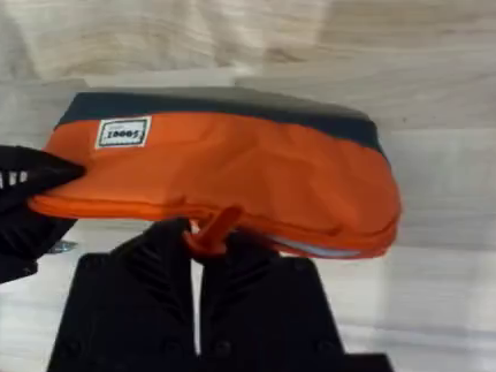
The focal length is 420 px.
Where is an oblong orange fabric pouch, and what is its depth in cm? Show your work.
Pixel: (264, 154)
Opposite edges: (51, 137), (398, 191)
Size in the image = √((398 − 51)² + (191 − 137)²) = 351 px
Real size ≈ 20.6 cm
Distance from the camera = focal length × real size / size in the image = 420 × 20.6 / 351 = 24.6 cm
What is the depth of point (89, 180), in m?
0.24
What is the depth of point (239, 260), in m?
0.14
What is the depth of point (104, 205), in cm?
22.8
